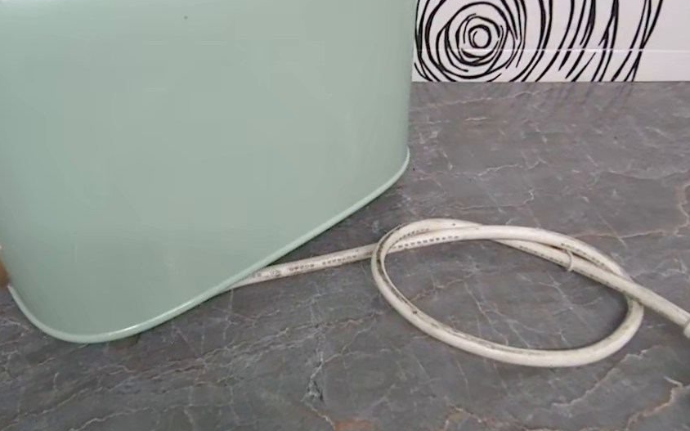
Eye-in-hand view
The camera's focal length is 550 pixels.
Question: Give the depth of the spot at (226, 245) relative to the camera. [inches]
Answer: approx. 10 in

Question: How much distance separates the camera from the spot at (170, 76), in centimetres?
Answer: approx. 20 cm

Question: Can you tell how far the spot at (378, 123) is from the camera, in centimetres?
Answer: approx. 29 cm

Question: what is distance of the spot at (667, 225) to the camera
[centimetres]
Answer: approx. 33 cm

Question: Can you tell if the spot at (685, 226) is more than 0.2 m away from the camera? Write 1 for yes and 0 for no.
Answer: 1

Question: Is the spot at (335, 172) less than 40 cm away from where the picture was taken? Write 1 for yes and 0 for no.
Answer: 1

